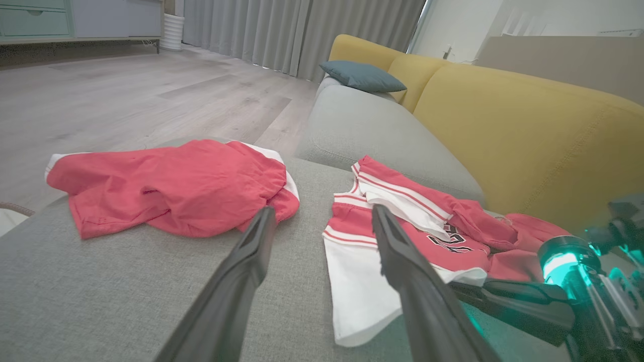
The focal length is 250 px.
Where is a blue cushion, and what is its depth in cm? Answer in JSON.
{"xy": [363, 75], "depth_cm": 160.2}
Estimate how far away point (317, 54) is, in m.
3.36
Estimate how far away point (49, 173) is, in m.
0.26
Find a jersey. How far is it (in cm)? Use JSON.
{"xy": [429, 247], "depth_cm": 30.5}
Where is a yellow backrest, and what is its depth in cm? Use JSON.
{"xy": [503, 130], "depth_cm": 75.8}
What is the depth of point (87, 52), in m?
1.89
